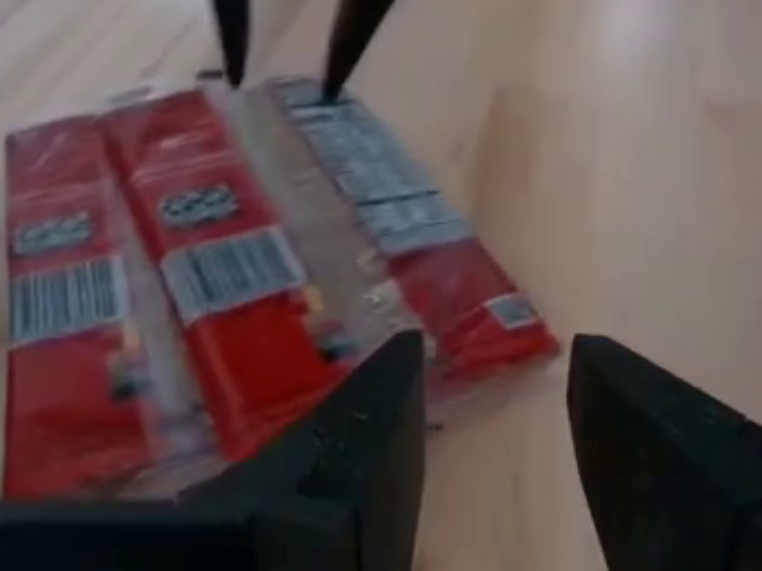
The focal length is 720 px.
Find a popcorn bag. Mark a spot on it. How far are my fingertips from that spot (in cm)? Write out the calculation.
Where the fingertips would meet: pixel (506, 368), depth ≈ 11.0 cm
Popcorn bag: pixel (241, 238), depth ≈ 23.2 cm
Forward = object depth − fingertip depth = 23.2 − 11.0 = 12.2 cm
Right of the fingertips ≈ -7.4 cm
Down from the fingertips ≈ -2.0 cm
Distance = √(forward² + right² + down²) = √(12.2² + (-7.4)² + (-2.0)²) = 14.4 cm
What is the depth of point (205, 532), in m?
0.034
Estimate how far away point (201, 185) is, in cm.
24.9
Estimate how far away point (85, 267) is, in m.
0.224
